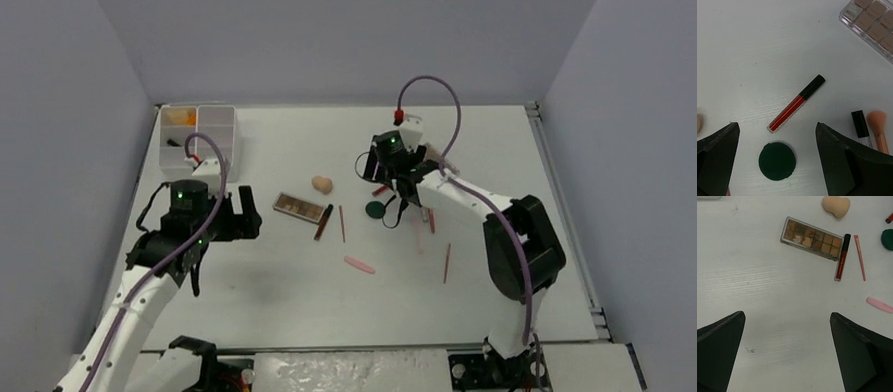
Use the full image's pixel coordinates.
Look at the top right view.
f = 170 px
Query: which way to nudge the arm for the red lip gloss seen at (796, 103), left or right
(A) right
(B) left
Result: A
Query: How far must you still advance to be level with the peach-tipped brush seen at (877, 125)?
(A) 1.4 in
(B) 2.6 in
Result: A
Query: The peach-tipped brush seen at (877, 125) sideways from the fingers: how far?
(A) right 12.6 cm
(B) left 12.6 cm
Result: A
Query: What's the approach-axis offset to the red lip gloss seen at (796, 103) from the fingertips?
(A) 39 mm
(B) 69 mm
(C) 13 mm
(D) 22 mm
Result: B
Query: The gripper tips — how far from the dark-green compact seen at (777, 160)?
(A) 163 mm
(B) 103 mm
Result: B
